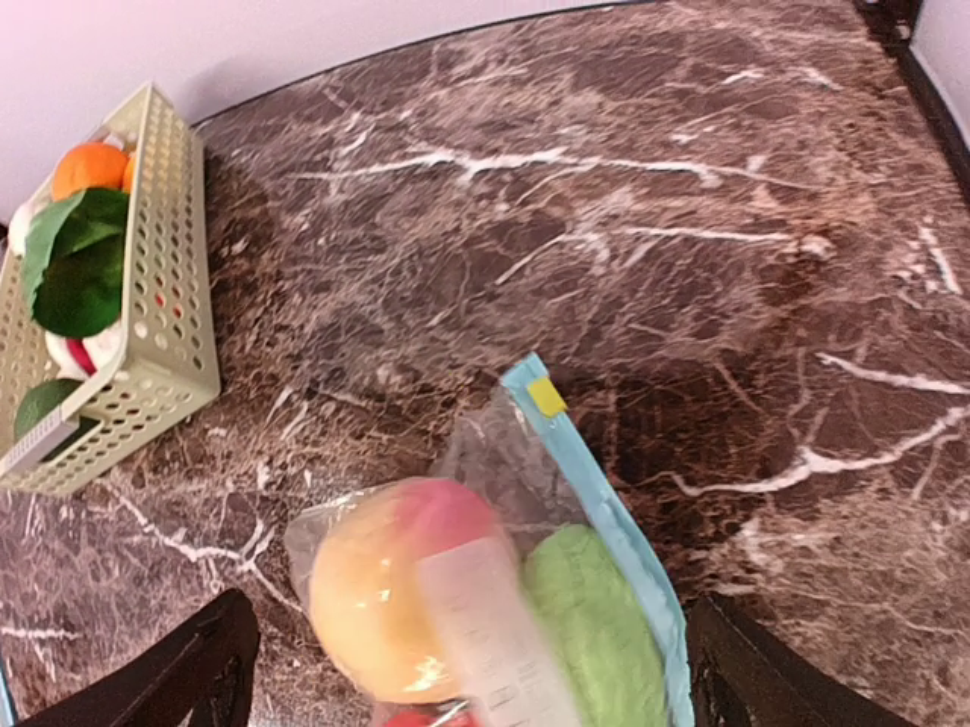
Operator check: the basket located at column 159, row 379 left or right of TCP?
left
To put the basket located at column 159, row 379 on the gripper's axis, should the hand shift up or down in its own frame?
down
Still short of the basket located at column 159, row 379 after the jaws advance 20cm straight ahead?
no
